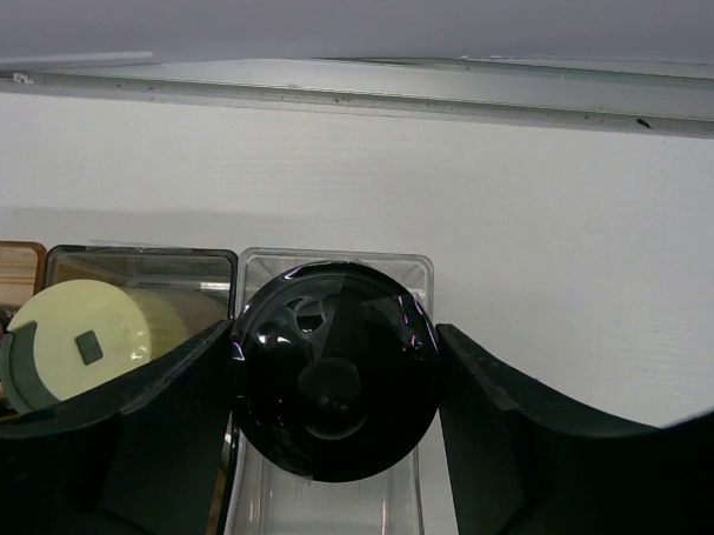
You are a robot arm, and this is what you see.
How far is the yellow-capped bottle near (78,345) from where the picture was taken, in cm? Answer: 14 cm
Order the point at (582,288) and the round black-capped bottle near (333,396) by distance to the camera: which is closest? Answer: the round black-capped bottle near (333,396)
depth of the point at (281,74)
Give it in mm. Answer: 286 mm
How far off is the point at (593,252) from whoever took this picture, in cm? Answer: 26 cm
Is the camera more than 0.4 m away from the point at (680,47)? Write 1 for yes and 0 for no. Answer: 0
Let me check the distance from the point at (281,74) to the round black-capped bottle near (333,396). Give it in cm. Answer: 23 cm
